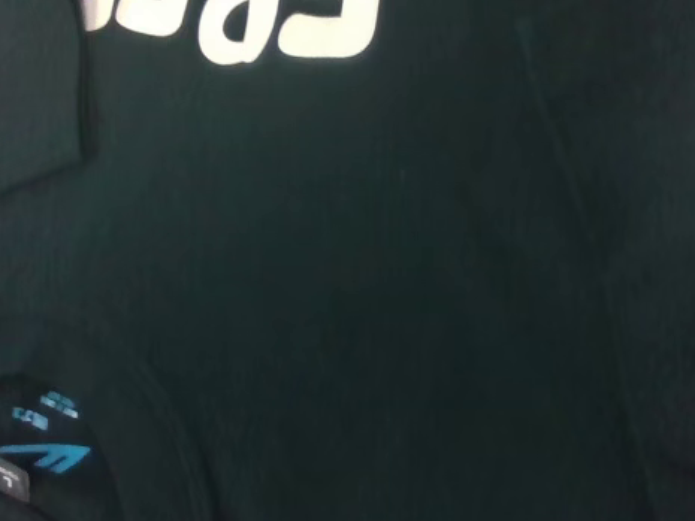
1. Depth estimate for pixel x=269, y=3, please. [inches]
I'd say 11.9 in.
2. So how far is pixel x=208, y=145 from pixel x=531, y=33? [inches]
Close to 4.4 in.
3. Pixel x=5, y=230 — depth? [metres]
0.344 m, roughly.
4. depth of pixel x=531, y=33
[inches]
It's about 9.8 in away.
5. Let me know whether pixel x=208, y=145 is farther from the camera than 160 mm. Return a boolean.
True
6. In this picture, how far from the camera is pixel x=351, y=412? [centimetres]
Close to 25.1 cm.
